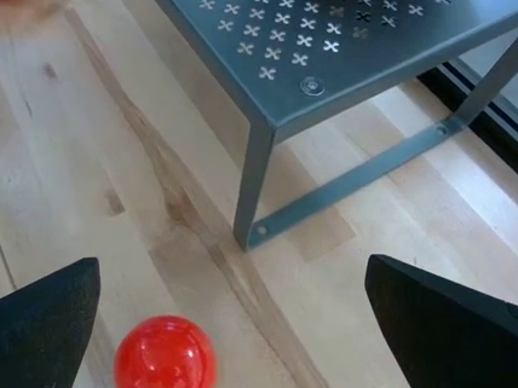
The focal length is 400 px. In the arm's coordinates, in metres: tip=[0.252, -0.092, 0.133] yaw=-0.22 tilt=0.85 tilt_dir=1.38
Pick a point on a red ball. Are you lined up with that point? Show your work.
Red ball: at (166, 369)
Spot straight below the gripper: (230, 355)
Gap right in the image ≈ -0.033 m
Gap up in the image ≈ -0.013 m
Image right, in the arm's axes = (cos(yaw), sin(yaw)) = (cos(-0.22), sin(-0.22)) = (0.976, -0.218)
Image up, in the arm's axes = (-sin(yaw), cos(yaw)) = (0.218, 0.976)
Move = gap right × image right + gap up × image up = -0.033 × (0.976, -0.218) + (-0.013) × (0.218, 0.976) = (-0.035, -0.005) m
Goal = tip + move = (0.252, -0.092) + (-0.035, -0.005) = (0.217, -0.097) m
Distance to move = √((-0.035)² + (-0.005)²) = 0.035 m
Lined up (within 0.02 m)? 0.035 ≥ 0.02, so no
